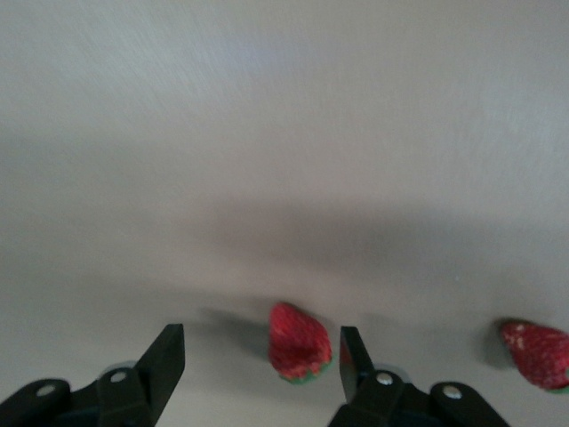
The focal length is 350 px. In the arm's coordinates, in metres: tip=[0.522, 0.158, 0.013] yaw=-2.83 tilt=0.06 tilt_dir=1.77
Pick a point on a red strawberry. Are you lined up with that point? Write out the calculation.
Red strawberry: pixel (299, 342)
Spot straight below the gripper: (265, 328)
Error right in the picture ≈ 0.016 m
Error up in the picture ≈ -0.001 m
Picture right, in the arm's axes = (cos(yaw), sin(yaw)) = (cos(-2.83), sin(-2.83)) = (-0.952, -0.307)
Picture up, in the arm's axes = (-sin(yaw), cos(yaw)) = (0.307, -0.952)
Move = error right * picture right + error up * picture up = 0.016 * (-0.952, -0.307) + (-0.001) * (0.307, -0.952) = (-0.016, -0.004) m
Target = tip + move = (0.522, 0.158) + (-0.016, -0.004) = (0.506, 0.154) m
Distance to move = sqrt((-0.016)^2 + (-0.004)^2) = 0.016 m
Lined up (within 0.02 m)? 0.016 < 0.02, so yes
